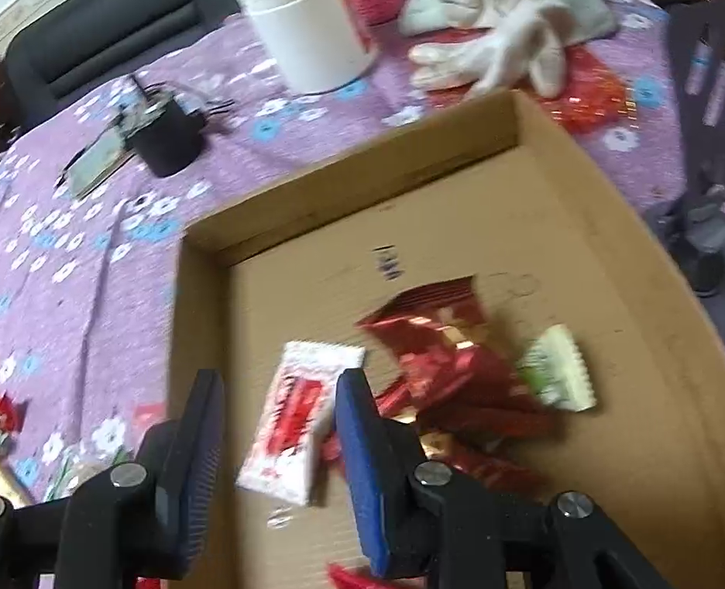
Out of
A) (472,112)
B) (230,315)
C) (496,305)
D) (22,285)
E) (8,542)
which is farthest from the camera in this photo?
(22,285)

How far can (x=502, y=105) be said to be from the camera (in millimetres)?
233

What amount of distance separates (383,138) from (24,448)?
301mm

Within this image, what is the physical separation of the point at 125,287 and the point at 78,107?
466mm

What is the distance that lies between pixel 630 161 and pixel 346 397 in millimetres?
216

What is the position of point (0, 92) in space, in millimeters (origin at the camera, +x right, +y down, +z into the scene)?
(-1342, -757, 1290)

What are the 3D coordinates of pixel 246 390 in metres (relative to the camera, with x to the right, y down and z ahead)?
(-0.056, 0.048, 0.226)

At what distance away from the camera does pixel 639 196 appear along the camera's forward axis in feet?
0.709

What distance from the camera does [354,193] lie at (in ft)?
0.840

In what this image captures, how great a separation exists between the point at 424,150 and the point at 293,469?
170 mm

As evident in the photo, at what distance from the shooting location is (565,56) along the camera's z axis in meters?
0.271

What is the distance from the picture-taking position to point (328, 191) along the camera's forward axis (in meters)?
0.252

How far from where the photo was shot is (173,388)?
19.9 cm

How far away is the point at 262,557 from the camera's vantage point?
0.576ft

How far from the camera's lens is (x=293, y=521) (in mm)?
182

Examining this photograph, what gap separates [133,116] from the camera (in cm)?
35.0

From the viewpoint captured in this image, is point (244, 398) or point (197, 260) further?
point (197, 260)

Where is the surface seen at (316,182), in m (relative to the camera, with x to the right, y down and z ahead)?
(-0.024, -0.059, 0.247)

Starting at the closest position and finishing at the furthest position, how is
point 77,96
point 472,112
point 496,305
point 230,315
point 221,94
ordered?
point 496,305, point 472,112, point 230,315, point 221,94, point 77,96

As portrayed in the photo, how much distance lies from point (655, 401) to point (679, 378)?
0.013m

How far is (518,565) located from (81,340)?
0.303 metres

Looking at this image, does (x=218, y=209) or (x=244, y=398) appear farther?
(x=218, y=209)

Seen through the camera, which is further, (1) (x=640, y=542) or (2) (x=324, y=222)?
(2) (x=324, y=222)
